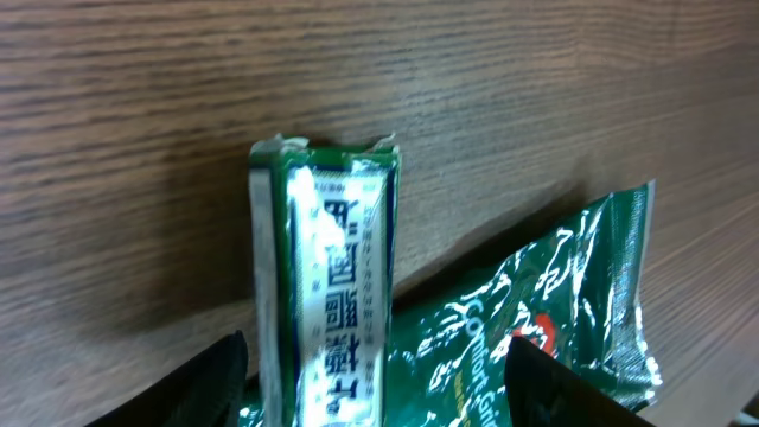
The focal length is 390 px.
Check: the large green package located at [554, 297] lies to the left of the end effector?

No.

How much more forward travel do the fingers need to be level with the large green package located at [554, 297]?

Approx. 2.6 inches.

